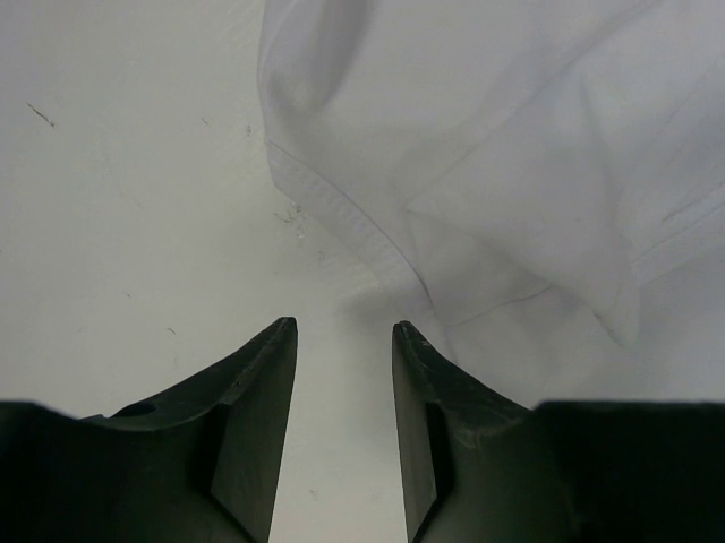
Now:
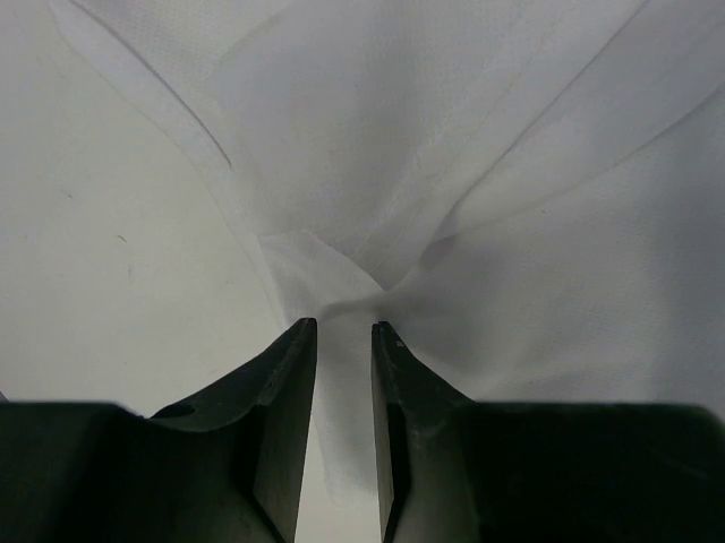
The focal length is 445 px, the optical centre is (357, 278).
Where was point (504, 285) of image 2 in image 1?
[507, 360]
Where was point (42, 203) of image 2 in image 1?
[107, 296]
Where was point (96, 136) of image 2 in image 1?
[169, 243]
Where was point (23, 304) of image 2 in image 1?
[67, 386]
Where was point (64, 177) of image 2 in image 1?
[132, 275]
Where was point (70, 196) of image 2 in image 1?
[135, 290]
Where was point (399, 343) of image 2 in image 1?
on the gripper
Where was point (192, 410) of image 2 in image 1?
on the gripper
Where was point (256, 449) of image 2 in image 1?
on the gripper
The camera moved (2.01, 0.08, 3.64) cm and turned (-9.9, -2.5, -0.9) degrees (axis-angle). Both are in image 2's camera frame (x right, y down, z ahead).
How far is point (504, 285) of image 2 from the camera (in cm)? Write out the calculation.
Same point in image 1: (507, 360)
Lens distortion: small
Corrected for the turn = (507, 360) rotated by (9.9, 2.5, 0.9) degrees = (525, 285)
Disparity in x = 525 - 504 = 21 px
Pixels from centre = 525 - 357 = 168 px
Depth = (focal length · move right - pixels from centre · move ahead) / disparity = (445 · 2.01 - 168 · 3.64) / 21 = (894.45 - 611.52) / 21 = 282.93 / 21 = 13.5 cm
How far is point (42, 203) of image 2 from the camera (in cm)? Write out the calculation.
Same point in image 1: (107, 296)
Lens distortion: small
Corrected for the turn = (107, 296) rotated by (9.9, 2.5, 0.9) degrees = (130, 215)
Disparity in x = 130 - 42 = 88 px
Pixels from centre = 130 - 357 = -227 px
Depth = (focal length · move right - pixels from centre · move ahead) / disparity = (445 · 2.01 - (-227) · 3.64) / 88 = (894.45 - (-826.28)) / 88 = 1720.73 / 88 = 19.6 cm
